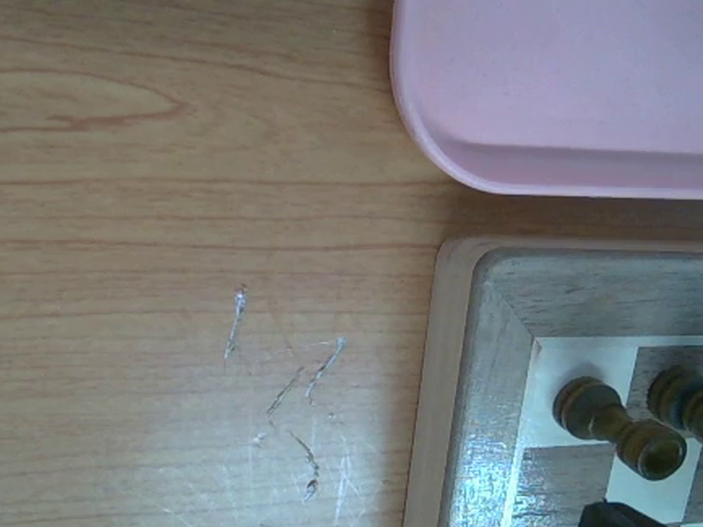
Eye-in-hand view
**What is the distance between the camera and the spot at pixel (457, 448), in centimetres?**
That's 17.5 cm.

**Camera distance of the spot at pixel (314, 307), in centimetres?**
About 17.9 cm.

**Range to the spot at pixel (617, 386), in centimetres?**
Around 18.6 cm.

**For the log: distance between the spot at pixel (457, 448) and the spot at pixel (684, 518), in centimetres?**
I'd say 8.7 cm.

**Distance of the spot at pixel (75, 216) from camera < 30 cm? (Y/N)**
Y

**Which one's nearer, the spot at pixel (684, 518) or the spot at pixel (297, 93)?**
The spot at pixel (297, 93), I think.

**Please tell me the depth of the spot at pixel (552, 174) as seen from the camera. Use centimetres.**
I'd estimate 18.0 cm.

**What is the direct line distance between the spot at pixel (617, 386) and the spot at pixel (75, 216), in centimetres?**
They're about 15.5 cm apart.

